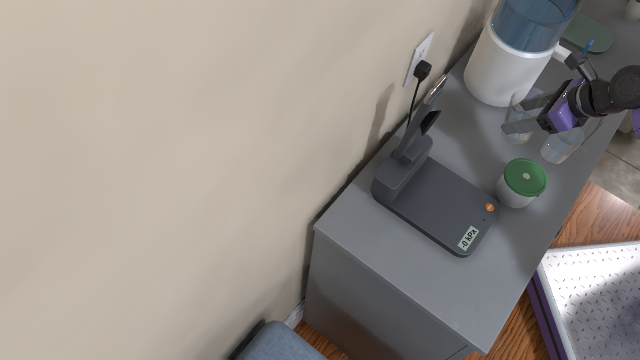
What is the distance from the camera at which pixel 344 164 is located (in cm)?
107.2

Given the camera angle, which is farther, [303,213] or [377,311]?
[377,311]

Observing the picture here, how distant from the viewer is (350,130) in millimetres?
959

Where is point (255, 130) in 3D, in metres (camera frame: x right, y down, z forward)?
(-0.079, -0.061, 0.618)

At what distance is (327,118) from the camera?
81.1 centimetres

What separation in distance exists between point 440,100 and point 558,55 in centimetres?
28.5

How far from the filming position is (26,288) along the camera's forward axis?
1.409 ft

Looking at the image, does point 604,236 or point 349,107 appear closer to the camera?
point 349,107

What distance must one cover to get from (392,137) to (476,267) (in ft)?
1.186

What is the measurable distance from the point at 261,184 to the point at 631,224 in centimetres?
191.3

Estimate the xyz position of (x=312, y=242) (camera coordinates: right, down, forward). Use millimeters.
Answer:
(-19, 157, 1263)

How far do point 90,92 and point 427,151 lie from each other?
84.5 centimetres

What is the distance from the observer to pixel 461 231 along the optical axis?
1.082 meters

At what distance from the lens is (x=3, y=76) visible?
0.971 feet

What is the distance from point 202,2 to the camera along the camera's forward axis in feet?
1.317

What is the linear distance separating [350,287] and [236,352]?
0.339m

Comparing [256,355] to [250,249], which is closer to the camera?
[250,249]

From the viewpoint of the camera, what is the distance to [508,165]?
43.67 inches

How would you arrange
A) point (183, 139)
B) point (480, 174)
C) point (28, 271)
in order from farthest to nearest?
point (480, 174)
point (183, 139)
point (28, 271)

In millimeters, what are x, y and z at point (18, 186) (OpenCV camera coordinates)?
(-212, 5, 355)

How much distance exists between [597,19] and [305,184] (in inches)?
44.28

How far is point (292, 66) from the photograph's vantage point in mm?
599

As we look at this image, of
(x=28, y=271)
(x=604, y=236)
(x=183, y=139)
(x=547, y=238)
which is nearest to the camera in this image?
(x=28, y=271)
